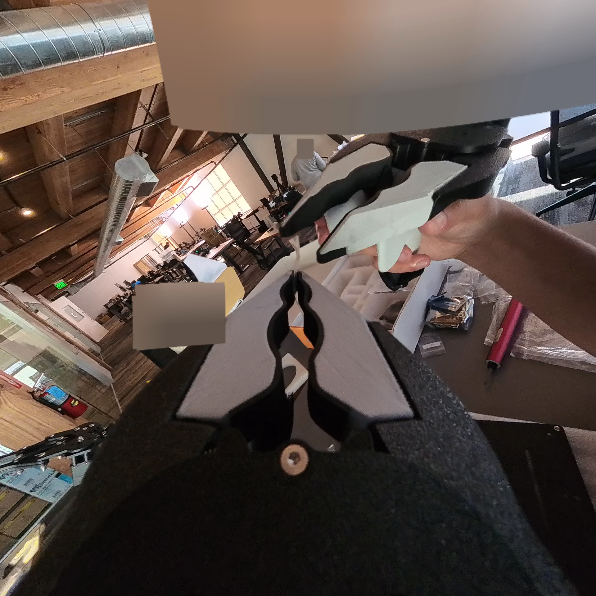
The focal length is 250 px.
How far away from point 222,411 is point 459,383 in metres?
0.44

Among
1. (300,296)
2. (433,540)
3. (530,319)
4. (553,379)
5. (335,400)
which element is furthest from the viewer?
(530,319)

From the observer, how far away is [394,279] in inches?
9.81

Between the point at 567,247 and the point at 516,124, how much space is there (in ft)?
8.07

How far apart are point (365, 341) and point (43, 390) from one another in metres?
2.70

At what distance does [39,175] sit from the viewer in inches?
160.12

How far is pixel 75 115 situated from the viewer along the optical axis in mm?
3348

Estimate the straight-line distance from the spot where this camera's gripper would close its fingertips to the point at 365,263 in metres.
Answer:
0.61

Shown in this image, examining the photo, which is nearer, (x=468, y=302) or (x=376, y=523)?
(x=376, y=523)

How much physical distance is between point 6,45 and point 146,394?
263.1cm

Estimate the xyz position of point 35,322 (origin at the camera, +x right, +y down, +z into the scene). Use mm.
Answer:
(-5161, 474, 4923)

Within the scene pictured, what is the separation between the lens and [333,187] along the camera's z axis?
0.15 m

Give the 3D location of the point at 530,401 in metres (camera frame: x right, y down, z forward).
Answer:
(0.308, 0.136, 0.331)

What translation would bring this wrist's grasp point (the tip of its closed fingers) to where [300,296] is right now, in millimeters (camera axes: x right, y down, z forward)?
(1, 14, -25)

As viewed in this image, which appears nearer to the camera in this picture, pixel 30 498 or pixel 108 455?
pixel 108 455

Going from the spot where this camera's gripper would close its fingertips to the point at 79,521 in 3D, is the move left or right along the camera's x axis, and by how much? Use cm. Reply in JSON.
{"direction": "left", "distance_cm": 4.0}

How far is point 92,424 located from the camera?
11.93 inches

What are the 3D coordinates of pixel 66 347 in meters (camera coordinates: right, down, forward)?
(-4.526, 0.961, 4.884)

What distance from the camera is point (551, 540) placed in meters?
0.23

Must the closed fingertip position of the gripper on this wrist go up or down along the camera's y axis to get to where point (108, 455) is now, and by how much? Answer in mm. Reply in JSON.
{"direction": "down", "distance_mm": 50}

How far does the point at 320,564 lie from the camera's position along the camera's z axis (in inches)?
1.54

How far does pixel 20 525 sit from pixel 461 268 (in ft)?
15.84

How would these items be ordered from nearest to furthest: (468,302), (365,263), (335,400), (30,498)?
(335,400)
(468,302)
(365,263)
(30,498)

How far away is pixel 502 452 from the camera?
298 mm

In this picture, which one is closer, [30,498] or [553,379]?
[553,379]

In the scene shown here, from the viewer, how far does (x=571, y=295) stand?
0.743 feet

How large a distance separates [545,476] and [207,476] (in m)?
0.39
